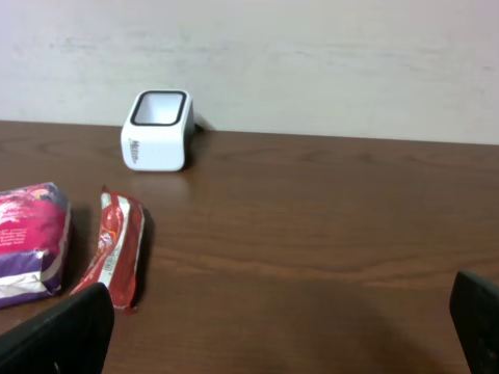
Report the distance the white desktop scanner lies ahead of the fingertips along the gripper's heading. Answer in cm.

about 38.0 centimetres

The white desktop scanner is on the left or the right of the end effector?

left

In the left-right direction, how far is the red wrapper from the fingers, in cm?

left by 13.7 centimetres

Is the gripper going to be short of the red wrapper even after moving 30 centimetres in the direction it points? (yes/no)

no

